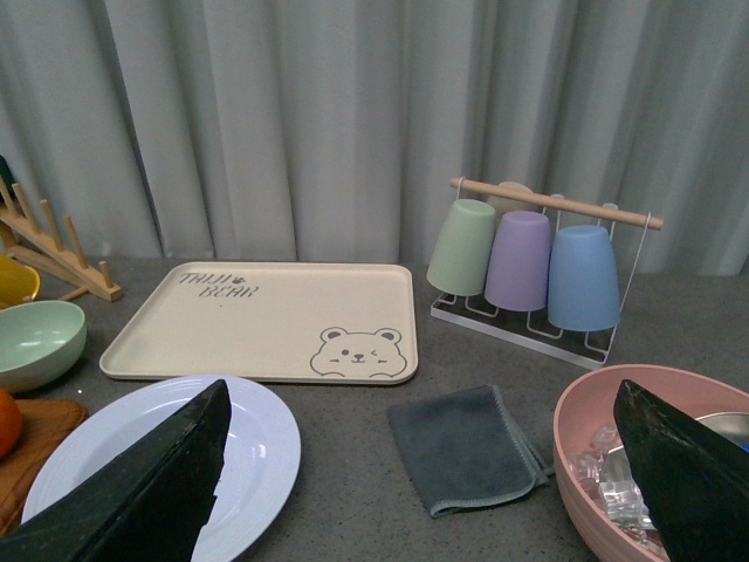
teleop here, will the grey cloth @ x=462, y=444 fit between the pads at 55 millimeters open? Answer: Nope
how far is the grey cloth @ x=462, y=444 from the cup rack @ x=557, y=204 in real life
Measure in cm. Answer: 30.6 centimeters
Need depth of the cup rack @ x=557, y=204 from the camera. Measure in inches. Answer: 22.1 inches
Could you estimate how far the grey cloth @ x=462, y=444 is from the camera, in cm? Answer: 45.4 centimeters
